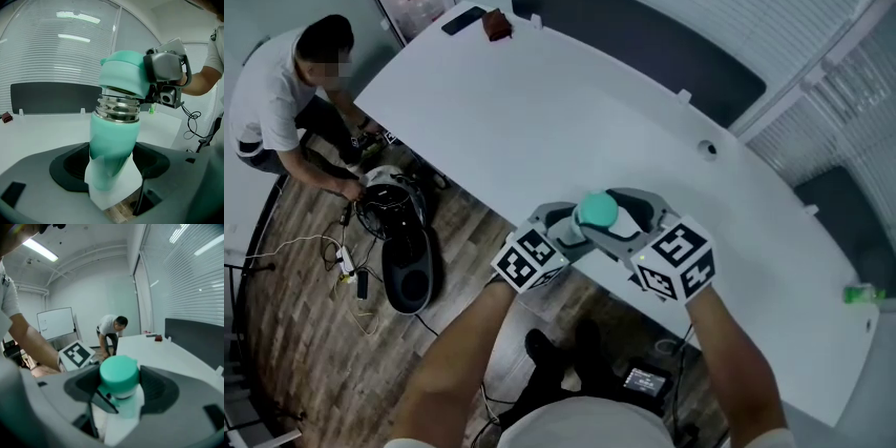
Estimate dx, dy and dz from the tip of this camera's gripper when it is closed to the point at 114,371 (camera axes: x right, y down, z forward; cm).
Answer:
(-0.1, -0.3, -2.6)

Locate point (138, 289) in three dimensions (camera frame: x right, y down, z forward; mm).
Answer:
(896, -1610, 1849)

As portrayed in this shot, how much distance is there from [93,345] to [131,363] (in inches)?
109.41

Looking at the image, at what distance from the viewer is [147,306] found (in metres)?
1.945

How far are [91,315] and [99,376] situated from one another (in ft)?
8.388

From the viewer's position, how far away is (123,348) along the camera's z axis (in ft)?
2.197

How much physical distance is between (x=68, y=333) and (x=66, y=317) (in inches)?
21.53

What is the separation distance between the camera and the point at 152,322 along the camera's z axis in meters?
1.005

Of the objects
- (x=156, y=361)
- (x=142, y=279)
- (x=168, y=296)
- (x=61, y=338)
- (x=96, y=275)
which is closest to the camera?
(x=156, y=361)

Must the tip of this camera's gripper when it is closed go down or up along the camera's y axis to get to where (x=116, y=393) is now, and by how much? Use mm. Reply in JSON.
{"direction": "down", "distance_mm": 29}

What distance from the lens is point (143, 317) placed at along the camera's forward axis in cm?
217.7

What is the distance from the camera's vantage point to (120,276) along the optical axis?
161.5 centimetres

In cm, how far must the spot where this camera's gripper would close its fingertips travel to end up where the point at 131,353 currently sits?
48.2

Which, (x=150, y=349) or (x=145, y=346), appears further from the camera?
(x=145, y=346)

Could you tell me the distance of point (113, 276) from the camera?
1.845 metres

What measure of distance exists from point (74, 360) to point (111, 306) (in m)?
2.089

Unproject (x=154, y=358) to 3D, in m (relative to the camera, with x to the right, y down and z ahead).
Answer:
(0.311, 0.170, 0.413)

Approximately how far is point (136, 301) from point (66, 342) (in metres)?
3.183

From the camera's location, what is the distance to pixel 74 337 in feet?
8.228

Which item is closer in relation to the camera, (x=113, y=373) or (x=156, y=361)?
(x=113, y=373)

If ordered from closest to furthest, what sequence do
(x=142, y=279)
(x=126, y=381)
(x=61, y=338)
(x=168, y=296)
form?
(x=126, y=381) < (x=168, y=296) < (x=142, y=279) < (x=61, y=338)

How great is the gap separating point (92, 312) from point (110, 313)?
757 mm

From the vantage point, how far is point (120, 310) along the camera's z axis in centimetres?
195.0

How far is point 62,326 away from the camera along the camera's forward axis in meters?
2.030

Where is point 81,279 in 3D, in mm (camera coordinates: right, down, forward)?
(-1277, -2250, 2042)

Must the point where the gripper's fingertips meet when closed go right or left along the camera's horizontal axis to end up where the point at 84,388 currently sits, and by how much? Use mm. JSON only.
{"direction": "left", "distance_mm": 35}

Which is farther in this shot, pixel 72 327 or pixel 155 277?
pixel 72 327
